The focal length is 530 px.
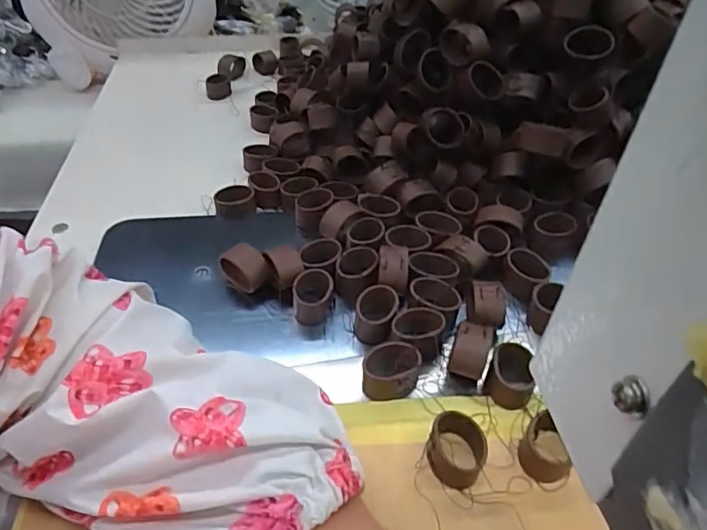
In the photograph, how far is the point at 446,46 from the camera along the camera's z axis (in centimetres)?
40.1

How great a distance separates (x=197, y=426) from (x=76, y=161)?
59.0cm

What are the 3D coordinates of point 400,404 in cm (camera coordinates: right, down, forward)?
(2.5, 7.4, 28.3)

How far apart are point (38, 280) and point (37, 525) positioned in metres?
0.111

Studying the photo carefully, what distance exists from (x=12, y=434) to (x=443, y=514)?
0.610 ft

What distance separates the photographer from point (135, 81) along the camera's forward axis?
0.655 meters

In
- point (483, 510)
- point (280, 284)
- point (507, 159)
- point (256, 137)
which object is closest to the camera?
point (483, 510)

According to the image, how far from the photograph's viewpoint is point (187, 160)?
593mm

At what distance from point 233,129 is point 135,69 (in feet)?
0.721

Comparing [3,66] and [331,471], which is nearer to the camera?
[331,471]

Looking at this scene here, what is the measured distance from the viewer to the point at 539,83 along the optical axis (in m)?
0.397

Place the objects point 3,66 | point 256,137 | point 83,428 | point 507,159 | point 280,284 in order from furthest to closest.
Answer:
point 3,66, point 256,137, point 507,159, point 280,284, point 83,428

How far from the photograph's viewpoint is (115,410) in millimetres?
197

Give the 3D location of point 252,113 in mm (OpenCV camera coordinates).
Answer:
(-101, -150, 521)

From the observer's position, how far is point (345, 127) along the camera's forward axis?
1.465 ft

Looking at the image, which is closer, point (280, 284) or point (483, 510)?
point (483, 510)

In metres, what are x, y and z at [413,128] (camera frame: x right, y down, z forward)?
(0.045, -0.103, 0.406)

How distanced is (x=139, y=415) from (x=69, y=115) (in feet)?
2.008

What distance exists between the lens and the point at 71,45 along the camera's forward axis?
66.2cm

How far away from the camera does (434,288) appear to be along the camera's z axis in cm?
32.9

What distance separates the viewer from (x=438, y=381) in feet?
0.977

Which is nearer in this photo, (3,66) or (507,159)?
(507,159)

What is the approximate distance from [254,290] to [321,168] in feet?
0.452
